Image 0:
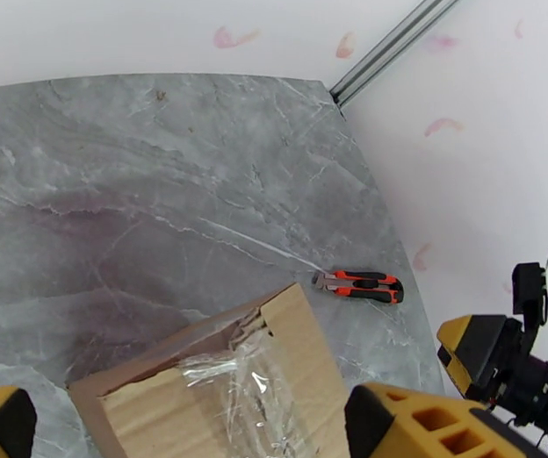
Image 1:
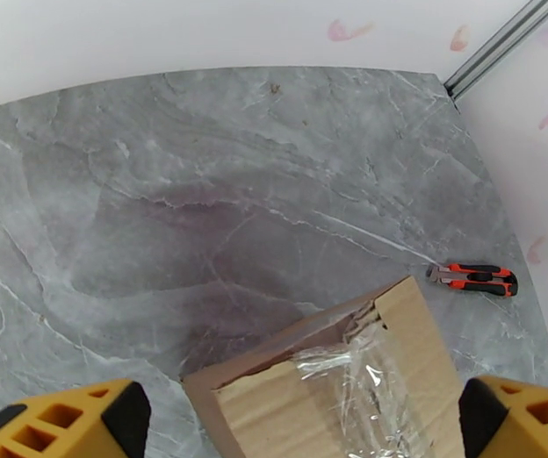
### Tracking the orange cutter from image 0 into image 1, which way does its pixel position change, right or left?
right

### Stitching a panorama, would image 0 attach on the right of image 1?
yes

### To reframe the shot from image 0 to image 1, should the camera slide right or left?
left

